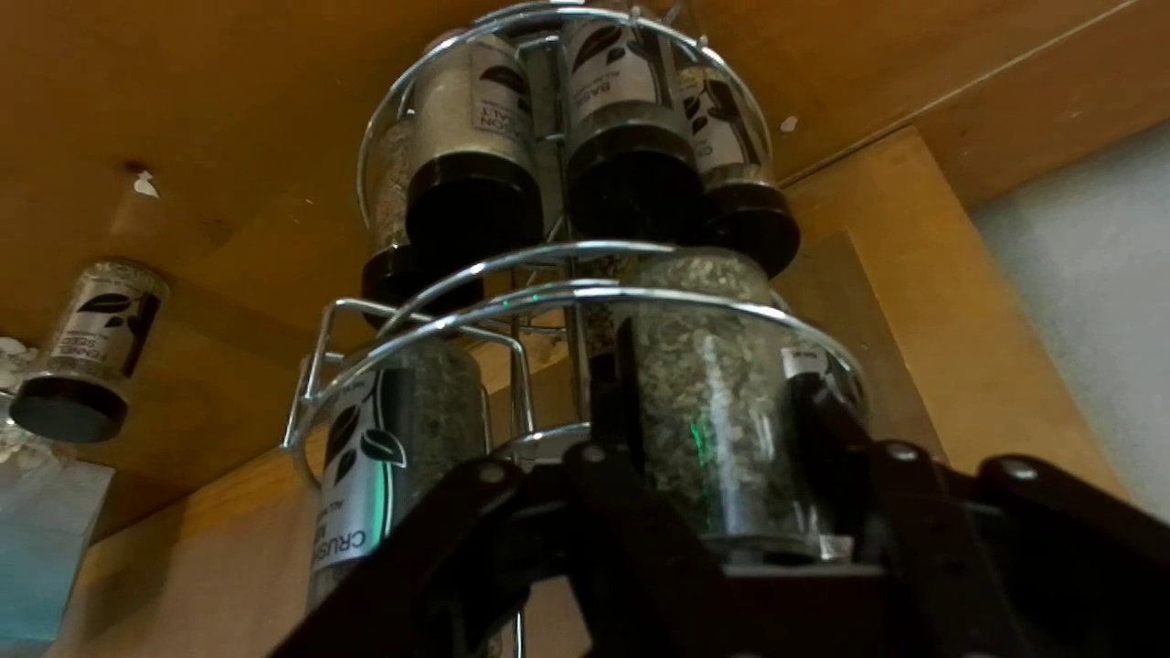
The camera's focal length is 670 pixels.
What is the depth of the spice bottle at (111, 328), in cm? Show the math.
Physical size ≈ 9.8 cm
Edge pixels: (54, 439), (143, 266)
Size in pixels = √((143 - 54)² + (439 - 266)²) = 195 px
Depth = focal length · physical size / size in pixels = 670 · 9.8 / 195 = 33.7 cm
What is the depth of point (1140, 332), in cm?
33.3
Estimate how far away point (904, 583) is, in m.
0.087
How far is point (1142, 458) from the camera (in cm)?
31.2
